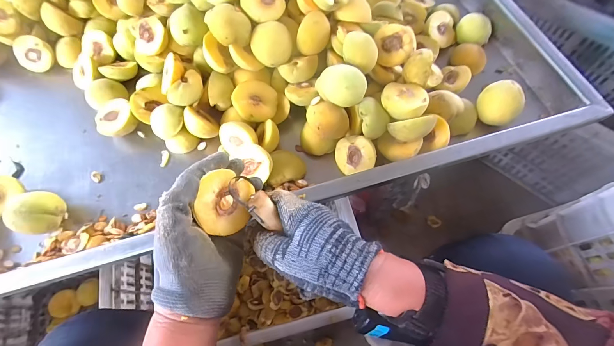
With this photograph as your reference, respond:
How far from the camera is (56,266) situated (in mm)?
349

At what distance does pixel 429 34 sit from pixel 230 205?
45.4 cm

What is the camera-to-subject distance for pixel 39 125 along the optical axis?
493 mm

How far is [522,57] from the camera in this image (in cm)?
49.9

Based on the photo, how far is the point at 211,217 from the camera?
0.271m

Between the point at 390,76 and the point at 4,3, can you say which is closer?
the point at 390,76

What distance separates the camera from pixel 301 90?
17.14 inches

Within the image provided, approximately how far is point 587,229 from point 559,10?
0.691 m

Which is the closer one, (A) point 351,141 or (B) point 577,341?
(B) point 577,341

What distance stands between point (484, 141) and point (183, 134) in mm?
423

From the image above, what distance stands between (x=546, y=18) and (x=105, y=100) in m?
1.082

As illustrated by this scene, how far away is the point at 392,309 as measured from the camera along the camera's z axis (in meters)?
0.242

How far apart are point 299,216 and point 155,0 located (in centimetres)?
43.9

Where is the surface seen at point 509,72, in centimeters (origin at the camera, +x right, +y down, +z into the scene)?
(35.4, -17.6, 51.4)

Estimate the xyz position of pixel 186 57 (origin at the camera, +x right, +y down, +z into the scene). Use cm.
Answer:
(-20.7, -19.7, 50.4)

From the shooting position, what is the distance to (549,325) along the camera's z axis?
228 mm

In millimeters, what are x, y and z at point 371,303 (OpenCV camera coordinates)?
(53, 107, 243)

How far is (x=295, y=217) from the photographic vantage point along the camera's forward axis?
0.266 m

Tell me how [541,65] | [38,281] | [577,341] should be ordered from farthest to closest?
[541,65] → [38,281] → [577,341]

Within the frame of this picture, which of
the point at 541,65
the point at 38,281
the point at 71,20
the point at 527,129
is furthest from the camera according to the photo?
the point at 71,20

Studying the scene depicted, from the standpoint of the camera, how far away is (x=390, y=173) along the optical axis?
373mm

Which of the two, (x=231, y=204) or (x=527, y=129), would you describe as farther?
(x=527, y=129)

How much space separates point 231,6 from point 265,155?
203 millimetres
